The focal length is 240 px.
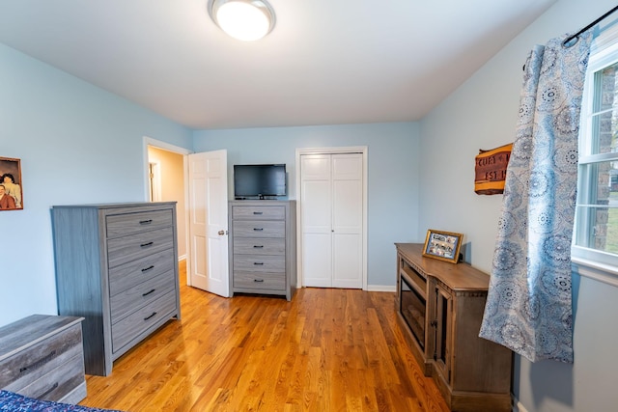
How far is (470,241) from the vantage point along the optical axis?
1.93 meters

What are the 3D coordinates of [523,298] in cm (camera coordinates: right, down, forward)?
(108, 46, 118)

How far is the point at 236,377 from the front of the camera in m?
1.77

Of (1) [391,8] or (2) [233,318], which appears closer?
(1) [391,8]

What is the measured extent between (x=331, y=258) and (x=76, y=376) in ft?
8.80

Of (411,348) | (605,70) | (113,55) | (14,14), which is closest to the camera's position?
(605,70)

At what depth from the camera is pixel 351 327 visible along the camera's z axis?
2443 mm

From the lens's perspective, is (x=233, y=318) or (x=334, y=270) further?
(x=334, y=270)

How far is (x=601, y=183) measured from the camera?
1080 mm

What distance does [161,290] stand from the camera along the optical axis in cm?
233

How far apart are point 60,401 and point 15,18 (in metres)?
2.23

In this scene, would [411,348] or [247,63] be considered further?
[411,348]

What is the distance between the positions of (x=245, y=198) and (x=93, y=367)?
221 centimetres

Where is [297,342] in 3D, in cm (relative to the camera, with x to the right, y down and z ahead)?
(-10, 128, 221)

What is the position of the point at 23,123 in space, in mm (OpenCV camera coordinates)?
(-1959, -570, 1618)

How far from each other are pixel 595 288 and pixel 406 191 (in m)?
2.29

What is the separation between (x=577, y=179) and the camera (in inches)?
43.6

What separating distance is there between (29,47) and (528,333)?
3.39 meters

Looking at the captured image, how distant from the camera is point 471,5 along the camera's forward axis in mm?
1219

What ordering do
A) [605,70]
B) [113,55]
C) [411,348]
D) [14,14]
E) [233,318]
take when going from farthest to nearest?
[233,318]
[411,348]
[113,55]
[14,14]
[605,70]

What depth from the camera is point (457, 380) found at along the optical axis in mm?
1483

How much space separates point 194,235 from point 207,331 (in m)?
1.48

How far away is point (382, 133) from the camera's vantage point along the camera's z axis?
326 cm
